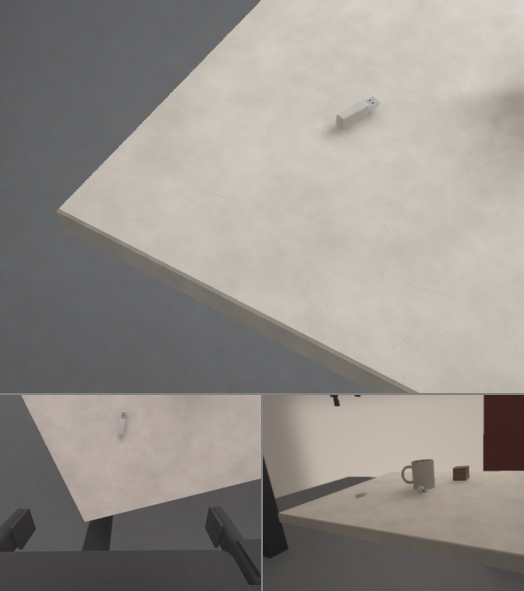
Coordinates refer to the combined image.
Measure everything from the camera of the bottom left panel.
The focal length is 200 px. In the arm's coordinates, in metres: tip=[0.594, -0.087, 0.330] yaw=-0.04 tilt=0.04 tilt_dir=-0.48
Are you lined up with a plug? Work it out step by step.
Plug: at (122, 423)
Where the gripper would land: (124, 426)
Gap right in the image ≈ -0.004 m
Gap up in the image ≈ 0.005 m
Image right, in the arm's axes = (cos(yaw), sin(yaw)) = (cos(-0.04), sin(-0.04)) = (0.999, -0.040)
Image up, in the arm's axes = (-sin(yaw), cos(yaw)) = (0.040, 0.999)
Move = gap right · image right + gap up · image up = -0.004 · (0.999, -0.040) + 0.005 · (0.040, 0.999) = (-0.004, 0.005) m
Goal = tip + move = (0.594, -0.087) + (-0.004, 0.005) = (0.590, -0.082) m
Distance to move = √((-0.004)² + 0.005²) = 0.006 m
Lined up (within 0.02 m)? 0.006 < 0.02, so yes
